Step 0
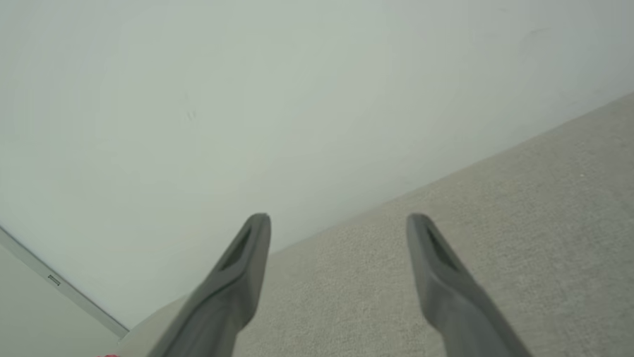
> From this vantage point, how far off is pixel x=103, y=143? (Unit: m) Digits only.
0.740
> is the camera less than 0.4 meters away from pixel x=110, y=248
no
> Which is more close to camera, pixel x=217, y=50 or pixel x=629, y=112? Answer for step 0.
pixel x=629, y=112
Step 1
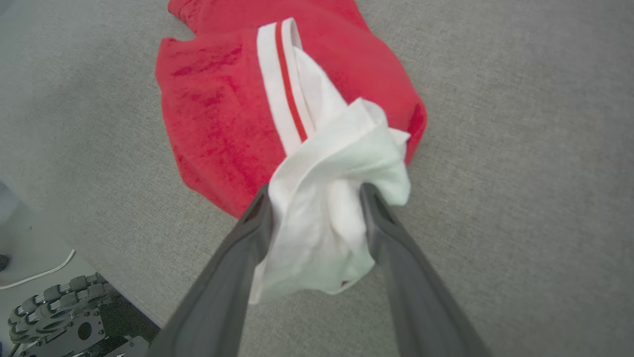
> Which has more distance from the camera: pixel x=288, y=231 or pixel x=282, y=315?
pixel x=282, y=315
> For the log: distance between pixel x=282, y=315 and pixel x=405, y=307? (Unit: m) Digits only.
0.112
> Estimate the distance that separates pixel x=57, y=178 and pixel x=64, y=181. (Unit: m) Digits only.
0.012
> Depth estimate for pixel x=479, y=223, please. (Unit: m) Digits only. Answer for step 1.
0.146
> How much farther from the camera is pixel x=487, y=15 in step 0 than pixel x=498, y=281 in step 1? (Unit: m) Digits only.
0.356
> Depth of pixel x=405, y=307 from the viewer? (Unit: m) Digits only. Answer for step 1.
0.064
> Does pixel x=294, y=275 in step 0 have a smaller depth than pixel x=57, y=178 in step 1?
no
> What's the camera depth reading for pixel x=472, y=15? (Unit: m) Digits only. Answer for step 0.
0.496
